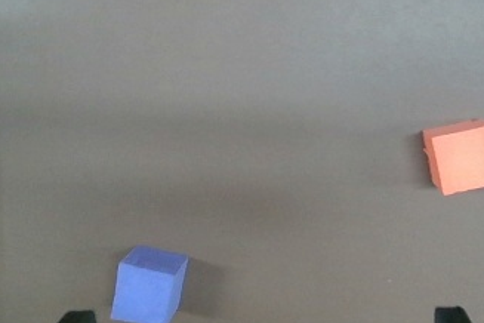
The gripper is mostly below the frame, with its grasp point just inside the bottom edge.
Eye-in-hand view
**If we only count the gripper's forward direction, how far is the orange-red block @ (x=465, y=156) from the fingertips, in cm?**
38.6 centimetres along the approach axis.

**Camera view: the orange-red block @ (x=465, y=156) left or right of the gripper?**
Right, as far as I can tell.

